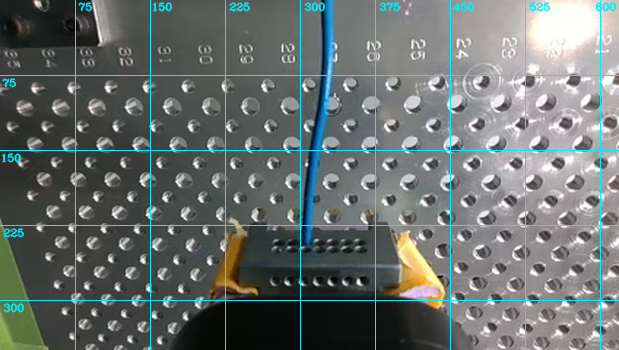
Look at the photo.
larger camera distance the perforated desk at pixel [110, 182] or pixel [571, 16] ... The perforated desk at pixel [110, 182]
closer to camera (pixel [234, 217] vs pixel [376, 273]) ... Pixel [376, 273]
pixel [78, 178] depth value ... 24.4 centimeters
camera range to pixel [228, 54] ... 21.0 centimeters
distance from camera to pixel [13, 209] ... 25.5 centimeters
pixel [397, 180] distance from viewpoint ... 22.6 centimeters
